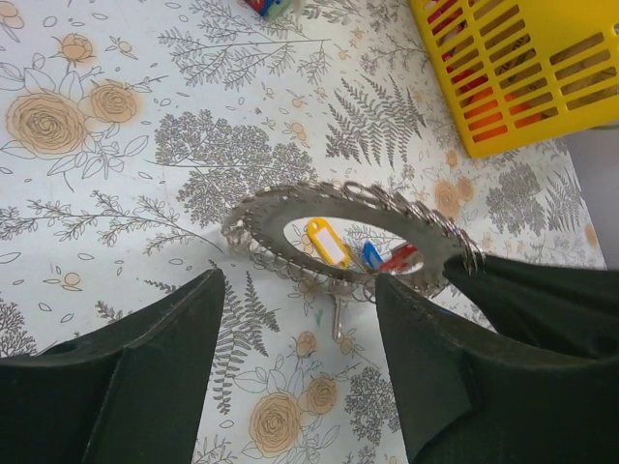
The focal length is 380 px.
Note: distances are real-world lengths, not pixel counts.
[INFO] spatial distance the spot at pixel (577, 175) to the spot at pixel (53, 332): 77.2 cm
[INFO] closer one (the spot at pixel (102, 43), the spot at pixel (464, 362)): The spot at pixel (464, 362)
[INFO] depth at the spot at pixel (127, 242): 23.1 cm
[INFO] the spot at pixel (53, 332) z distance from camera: 20.2 cm
